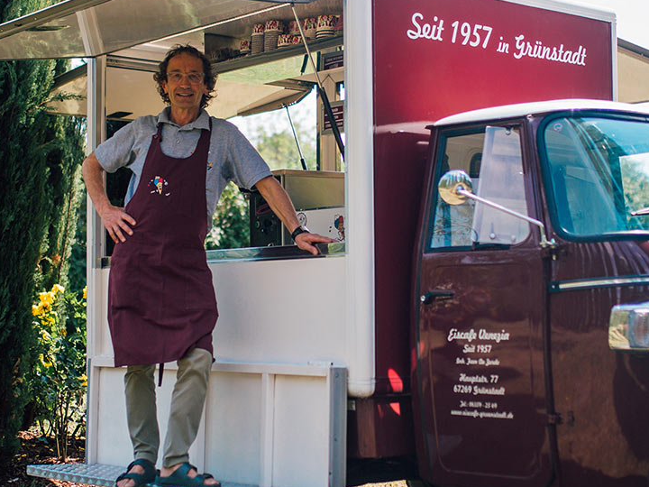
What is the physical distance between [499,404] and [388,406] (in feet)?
2.04

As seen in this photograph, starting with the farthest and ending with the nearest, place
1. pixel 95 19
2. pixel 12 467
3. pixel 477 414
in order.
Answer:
pixel 12 467, pixel 95 19, pixel 477 414

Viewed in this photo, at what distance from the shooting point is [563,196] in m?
4.80

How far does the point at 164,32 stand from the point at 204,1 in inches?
28.2

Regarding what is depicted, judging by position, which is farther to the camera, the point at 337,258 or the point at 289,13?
the point at 289,13

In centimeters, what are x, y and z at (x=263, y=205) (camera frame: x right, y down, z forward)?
(-38, -23, 688)

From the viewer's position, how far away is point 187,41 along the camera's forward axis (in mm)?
6984

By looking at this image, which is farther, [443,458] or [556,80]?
[556,80]

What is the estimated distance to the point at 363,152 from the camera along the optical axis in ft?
17.2

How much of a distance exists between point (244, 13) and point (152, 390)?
6.70ft

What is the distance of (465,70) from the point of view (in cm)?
571

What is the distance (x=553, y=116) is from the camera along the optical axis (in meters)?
4.93

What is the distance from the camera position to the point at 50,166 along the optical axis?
25.4 ft

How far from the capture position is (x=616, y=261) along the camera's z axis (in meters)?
4.56

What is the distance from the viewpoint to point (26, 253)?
741 centimetres

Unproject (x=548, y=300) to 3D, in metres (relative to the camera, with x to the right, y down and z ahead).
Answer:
(0.93, 0.24, 4.68)

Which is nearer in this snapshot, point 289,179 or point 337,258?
point 337,258

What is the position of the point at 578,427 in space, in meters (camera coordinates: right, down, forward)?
(1.04, 0.76, 4.59)

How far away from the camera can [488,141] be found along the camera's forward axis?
5073 millimetres

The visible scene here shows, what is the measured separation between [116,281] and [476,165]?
1885mm

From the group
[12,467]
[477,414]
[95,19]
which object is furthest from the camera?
[12,467]

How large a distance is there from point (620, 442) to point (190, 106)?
2.68m

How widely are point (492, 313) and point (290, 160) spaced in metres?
39.7
